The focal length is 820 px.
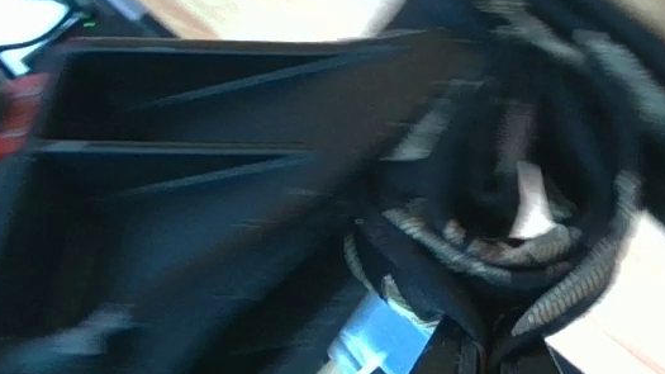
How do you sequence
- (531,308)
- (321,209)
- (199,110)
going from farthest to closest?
(199,110)
(321,209)
(531,308)

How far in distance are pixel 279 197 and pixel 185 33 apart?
0.343 meters

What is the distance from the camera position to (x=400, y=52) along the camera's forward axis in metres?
0.153

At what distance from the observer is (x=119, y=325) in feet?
0.443

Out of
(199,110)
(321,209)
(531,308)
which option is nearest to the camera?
(531,308)

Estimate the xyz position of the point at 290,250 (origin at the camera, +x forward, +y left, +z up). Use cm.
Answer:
(14.7, 0.7, -1.1)

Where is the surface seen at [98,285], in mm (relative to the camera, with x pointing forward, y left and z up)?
(152, 39, -17)

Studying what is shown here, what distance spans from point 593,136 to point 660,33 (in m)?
0.021

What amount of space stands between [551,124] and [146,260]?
2.95 inches

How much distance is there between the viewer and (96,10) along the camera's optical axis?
59.6cm

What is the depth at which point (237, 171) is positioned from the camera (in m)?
0.152

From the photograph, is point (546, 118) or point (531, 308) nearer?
point (531, 308)

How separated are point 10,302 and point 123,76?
1.95 inches

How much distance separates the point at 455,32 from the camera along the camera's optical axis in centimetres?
15.7

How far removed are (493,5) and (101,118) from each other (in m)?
0.080

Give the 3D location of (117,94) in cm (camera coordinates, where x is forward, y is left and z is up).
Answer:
(17.3, 4.1, 1.8)

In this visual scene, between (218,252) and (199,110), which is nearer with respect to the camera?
(218,252)

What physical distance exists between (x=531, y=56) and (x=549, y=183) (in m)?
0.023

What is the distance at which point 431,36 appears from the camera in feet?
0.506

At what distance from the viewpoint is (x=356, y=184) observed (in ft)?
0.475

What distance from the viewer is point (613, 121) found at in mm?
136

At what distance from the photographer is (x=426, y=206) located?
141mm
